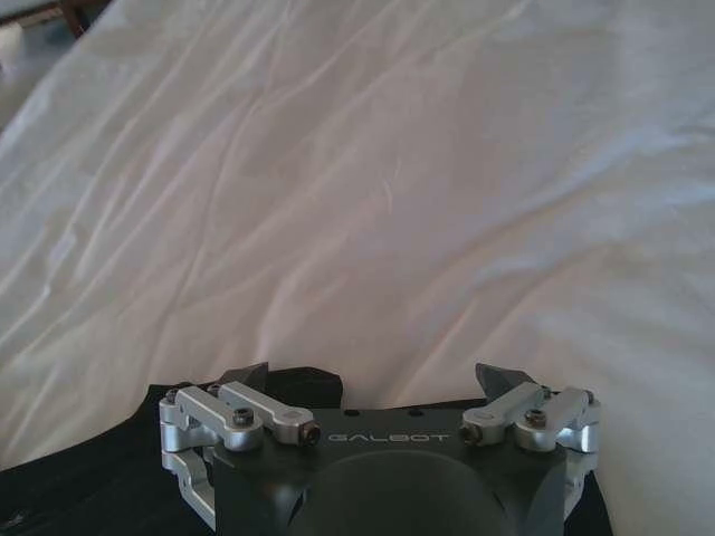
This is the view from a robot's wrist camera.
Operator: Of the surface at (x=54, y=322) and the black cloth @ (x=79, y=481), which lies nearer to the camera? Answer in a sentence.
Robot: Depth-wise, of the surface at (x=54, y=322) and the black cloth @ (x=79, y=481), the nearer is the black cloth @ (x=79, y=481).
